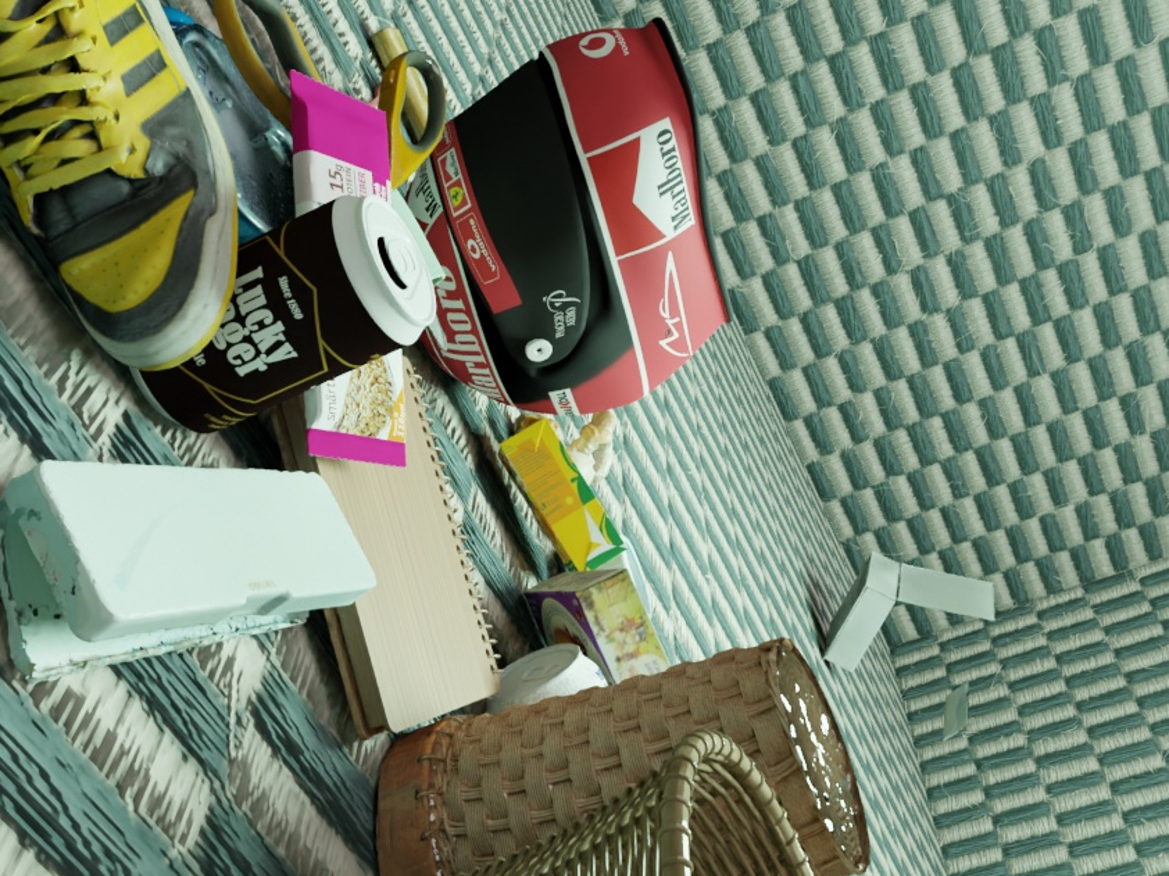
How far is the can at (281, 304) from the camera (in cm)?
57.6
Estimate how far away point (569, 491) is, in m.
0.941
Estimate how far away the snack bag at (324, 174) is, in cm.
64.7
